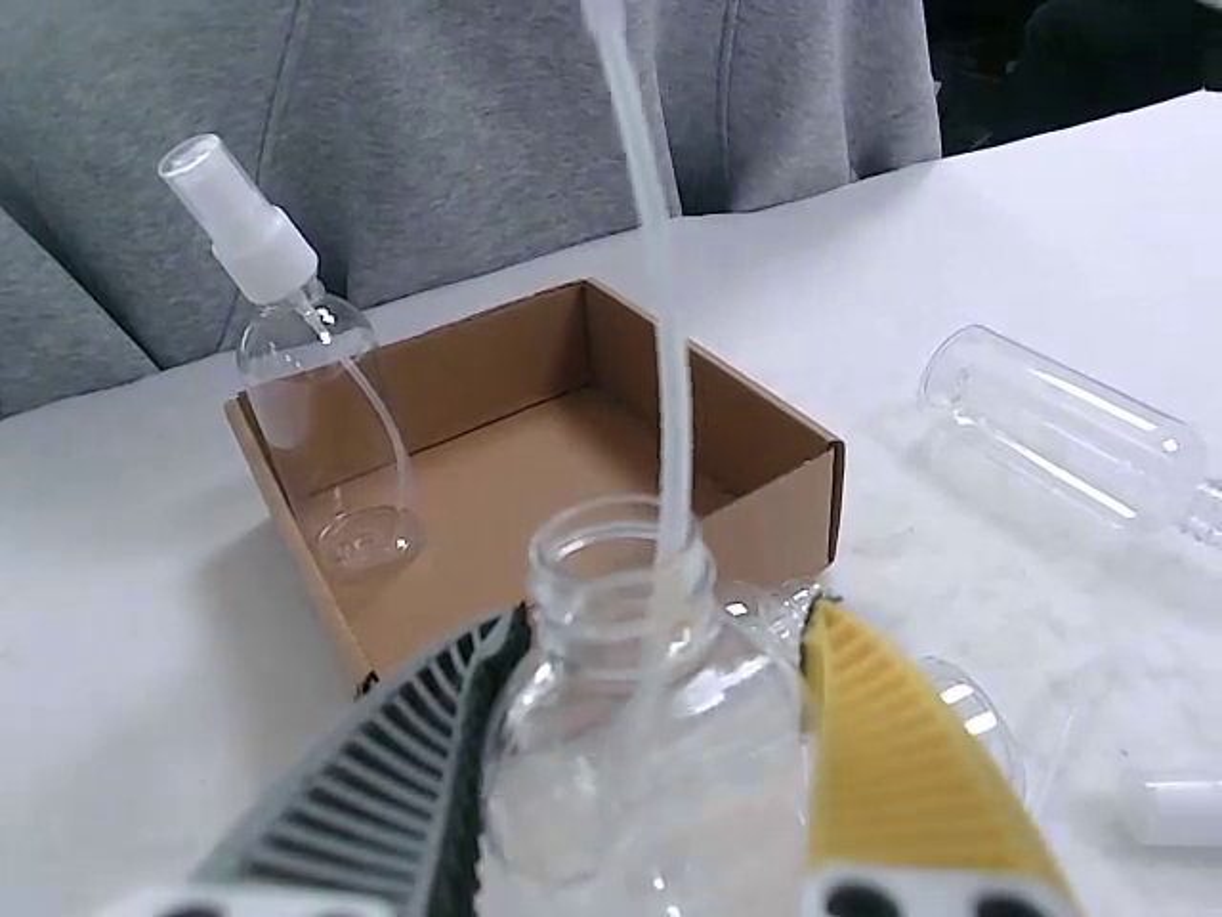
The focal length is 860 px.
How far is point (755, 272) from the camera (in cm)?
50.8
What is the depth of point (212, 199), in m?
0.236
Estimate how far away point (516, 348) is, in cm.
40.2
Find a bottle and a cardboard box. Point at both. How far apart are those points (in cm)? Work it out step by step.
Bottle: at (308, 352), depth ≈ 28.3 cm
Cardboard box: at (524, 405), depth ≈ 41.6 cm
Offset in the image plane ≈ 5.7 cm
Depth offset = 41.6 - 28.3 = 13.3 cm
Straight-line distance = sqrt(offset in the image plane^2 + depth offset^2) = sqrt(5.7^2 + 13.3^2) = 14.5 cm
